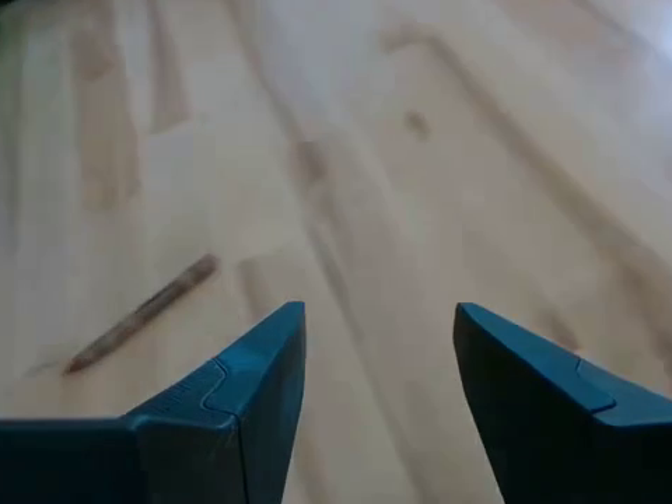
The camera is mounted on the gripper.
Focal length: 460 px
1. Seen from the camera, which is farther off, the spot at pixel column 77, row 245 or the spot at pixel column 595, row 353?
spot at pixel column 77, row 245
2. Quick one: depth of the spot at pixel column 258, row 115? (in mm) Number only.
304
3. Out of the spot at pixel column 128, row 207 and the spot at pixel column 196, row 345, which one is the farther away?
spot at pixel column 128, row 207
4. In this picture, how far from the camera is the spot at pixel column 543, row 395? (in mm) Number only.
69
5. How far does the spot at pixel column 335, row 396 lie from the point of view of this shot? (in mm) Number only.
201
